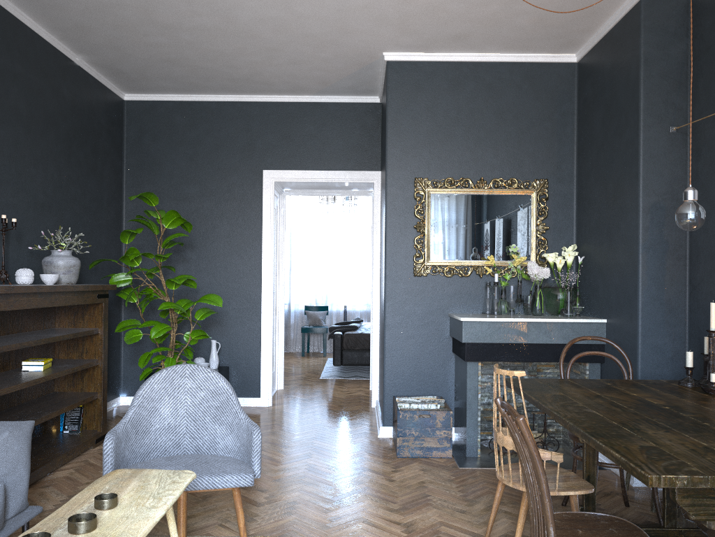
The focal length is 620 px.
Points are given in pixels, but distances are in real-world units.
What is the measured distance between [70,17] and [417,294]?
10.4ft

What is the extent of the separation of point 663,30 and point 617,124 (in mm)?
605

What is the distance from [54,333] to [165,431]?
1.72 metres

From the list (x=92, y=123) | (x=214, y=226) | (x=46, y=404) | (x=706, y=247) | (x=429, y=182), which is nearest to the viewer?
(x=706, y=247)

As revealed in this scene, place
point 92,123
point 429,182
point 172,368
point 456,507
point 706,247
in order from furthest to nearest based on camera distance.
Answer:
point 92,123 → point 429,182 → point 706,247 → point 456,507 → point 172,368

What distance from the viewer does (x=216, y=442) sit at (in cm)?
287

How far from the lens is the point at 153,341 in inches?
207

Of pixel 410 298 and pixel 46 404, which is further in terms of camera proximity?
pixel 410 298

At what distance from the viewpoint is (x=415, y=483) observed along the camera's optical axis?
3730 mm

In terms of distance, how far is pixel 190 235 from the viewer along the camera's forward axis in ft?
19.7

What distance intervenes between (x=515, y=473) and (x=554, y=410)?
0.49 meters

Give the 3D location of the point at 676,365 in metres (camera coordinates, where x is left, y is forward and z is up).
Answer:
(-1.94, 3.75, -0.53)

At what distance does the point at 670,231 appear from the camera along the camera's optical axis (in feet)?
12.3

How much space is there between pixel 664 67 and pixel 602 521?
2859mm

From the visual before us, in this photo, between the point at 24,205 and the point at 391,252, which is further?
the point at 391,252

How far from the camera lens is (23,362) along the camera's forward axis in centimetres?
396

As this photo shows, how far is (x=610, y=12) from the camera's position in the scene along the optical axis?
408 cm

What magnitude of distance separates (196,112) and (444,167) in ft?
8.63

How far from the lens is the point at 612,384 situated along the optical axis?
3.00 metres

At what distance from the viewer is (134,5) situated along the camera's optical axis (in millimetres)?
4046

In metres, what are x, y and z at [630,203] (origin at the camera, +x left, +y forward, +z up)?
(-1.71, 3.89, 0.47)

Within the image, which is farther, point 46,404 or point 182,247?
point 182,247

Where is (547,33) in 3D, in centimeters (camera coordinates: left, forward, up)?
(-136, 443, 175)
